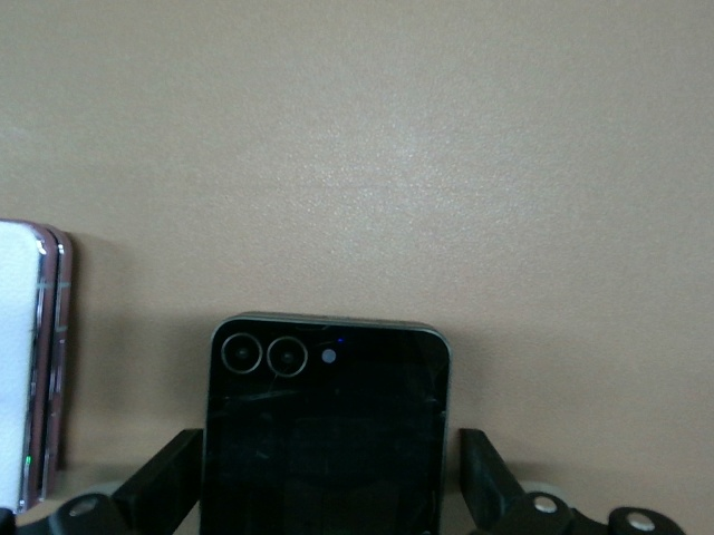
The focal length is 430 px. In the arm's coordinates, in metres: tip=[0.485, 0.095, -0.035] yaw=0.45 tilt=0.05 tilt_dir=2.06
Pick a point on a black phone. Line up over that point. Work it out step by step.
Black phone: pixel (326, 435)
Spot straight below the gripper: (333, 435)
Error right in the image ≈ 0.001 m
Error up in the image ≈ 0.018 m
Image right, in the arm's axes = (cos(yaw), sin(yaw)) = (cos(0.45), sin(0.45)) = (0.900, 0.435)
Image up, in the arm's axes = (-sin(yaw), cos(yaw)) = (-0.435, 0.900)
Move = error right × image right + error up × image up = 0.001 × (0.900, 0.435) + 0.018 × (-0.435, 0.900) = (-0.007, 0.017) m
Target = tip + move = (0.485, 0.095) + (-0.007, 0.017) = (0.478, 0.112) m
Distance to move = √((-0.007)² + 0.017²) = 0.018 m
Lined up to begin with (within 0.02 m)? 0.018 < 0.02, so yes
